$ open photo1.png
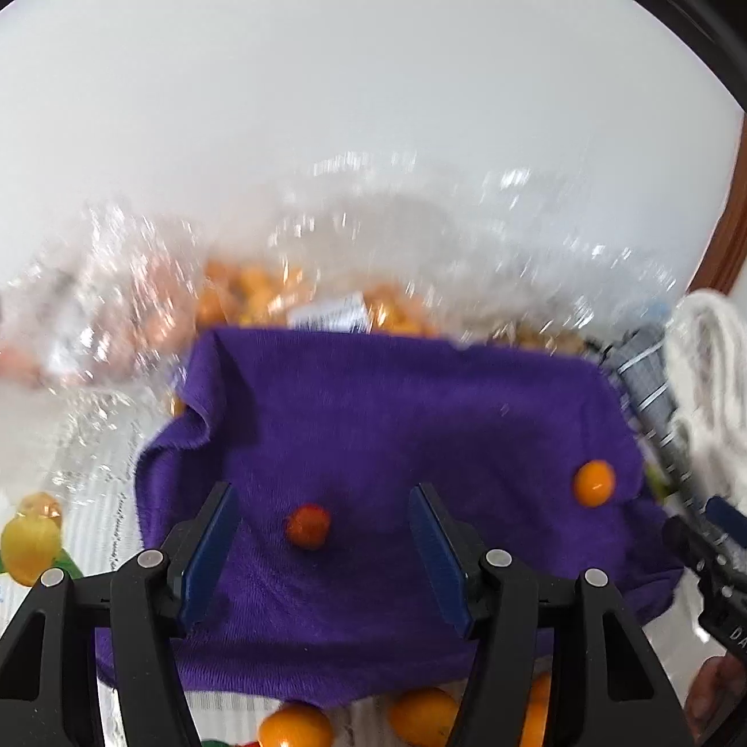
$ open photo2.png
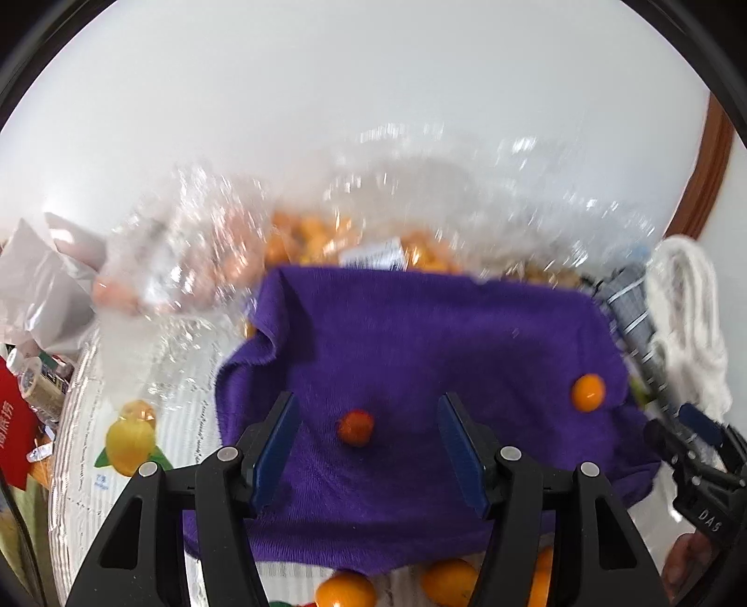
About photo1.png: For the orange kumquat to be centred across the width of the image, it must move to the left.
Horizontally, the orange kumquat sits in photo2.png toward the right.
